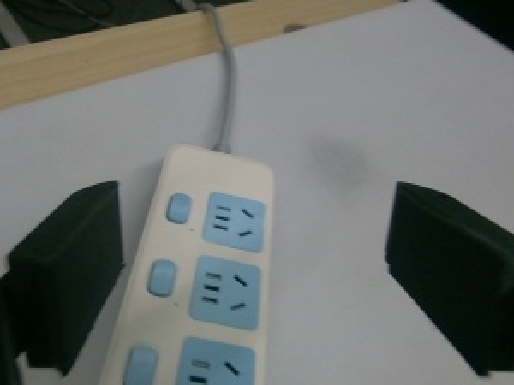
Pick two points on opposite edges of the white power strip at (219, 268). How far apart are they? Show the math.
Real size ≈ 6.9 cm
Edge pixels: (135, 264), (268, 271)
Size in pixels = √((268 − 135)² + (271 − 264)²) = 133 px
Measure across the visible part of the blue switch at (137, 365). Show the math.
Real size ≈ 1.2 cm
Edge pixels: (127, 365), (156, 365)
Size in pixels = 156 − 127 = 29 px
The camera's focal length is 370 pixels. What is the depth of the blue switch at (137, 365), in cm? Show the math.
Distance = focal length × real size ÷ size in pixels = 370 × 1.2 ÷ 29 = 15.3 cm
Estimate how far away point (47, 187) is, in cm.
23.3
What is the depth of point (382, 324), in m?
0.227
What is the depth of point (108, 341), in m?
0.189
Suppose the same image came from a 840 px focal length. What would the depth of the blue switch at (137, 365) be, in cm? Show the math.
Distance = focal length × real size ÷ size in pixels = 840 × 1.2 ÷ 29 = 34.8 cm
